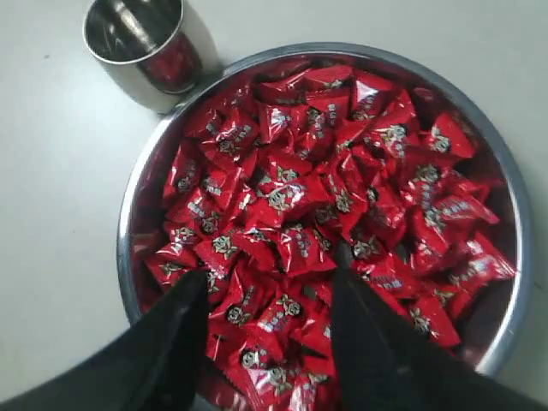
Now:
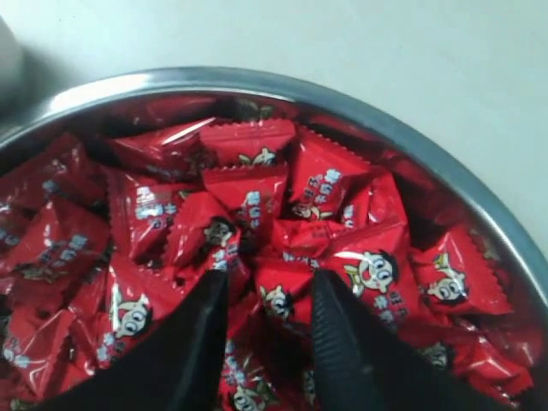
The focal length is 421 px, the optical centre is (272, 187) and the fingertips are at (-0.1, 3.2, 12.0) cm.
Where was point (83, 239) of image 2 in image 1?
[249, 127]
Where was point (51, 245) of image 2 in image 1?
[236, 128]
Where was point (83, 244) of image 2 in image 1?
[249, 130]
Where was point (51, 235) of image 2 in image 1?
[236, 123]
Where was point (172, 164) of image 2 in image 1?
[290, 96]
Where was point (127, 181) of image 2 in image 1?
[267, 106]
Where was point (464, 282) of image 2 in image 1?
[449, 142]
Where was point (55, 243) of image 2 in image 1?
[237, 127]
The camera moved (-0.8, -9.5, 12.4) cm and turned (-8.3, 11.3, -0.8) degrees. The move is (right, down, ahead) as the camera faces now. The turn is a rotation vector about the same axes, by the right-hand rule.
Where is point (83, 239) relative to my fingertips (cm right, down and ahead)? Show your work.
In image 1: (249, 127)
Lens distortion: small
With the camera's turn undone = (249, 127) rotated by (8.3, -11.3, 0.8) degrees = (163, 59)
Disparity in y = 59 - 239 = -180 px
Pixels from centre = 59 - 187 = -128 px
Depth = (focal length · move down - pixels from centre · move ahead) / disparity = (421 · (-9.5) - (-128) · 12.4) / (-180) = (-3999.5 - (-1587.2)) / (-180) = -2412.3 / (-180) = 13.4 cm
Right of the camera = (x - centre x) · depth / focal length = (83 - 272) · 13.4 / 421 = -6.0 cm
Down from the camera = (y - centre y) · depth / focal length = (239 - 187) · 13.4 / 421 = 1.7 cm
From the fingertips = (right, down, depth) - fingertips = (-6.0, 1.7, 13.4) - (-0.1, 3.2, 12.0) = (-5.9, -1.5, 1.4) cm
Would the fingertips close on that exact spot? no
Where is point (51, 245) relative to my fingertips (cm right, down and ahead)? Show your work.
In image 1: (236, 128)
Lens distortion: small
With the camera's turn undone = (236, 128) rotated by (8.3, -11.3, 0.8) degrees = (148, 59)
Disparity in y = 59 - 245 = -186 px
Pixels from centre = 59 - 187 = -128 px
Depth = (focal length · move down - pixels from centre · move ahead) / disparity = (421 · (-9.5) - (-128) · 12.4) / (-186) = (-3999.5 - (-1587.2)) / (-186) = -2412.3 / (-186) = 13.0 cm
Right of the camera = (x - centre x) · depth / focal length = (51 - 272) · 13.0 / 421 = -6.8 cm
Down from the camera = (y - centre y) · depth / focal length = (245 - 187) · 13.0 / 421 = 1.8 cm
From the fingertips = (right, down, depth) - fingertips = (-6.8, 1.8, 13.0) - (-0.1, 3.2, 12.0) = (-6.7, -1.4, 1.0) cm
Would the fingertips close on that exact spot? no
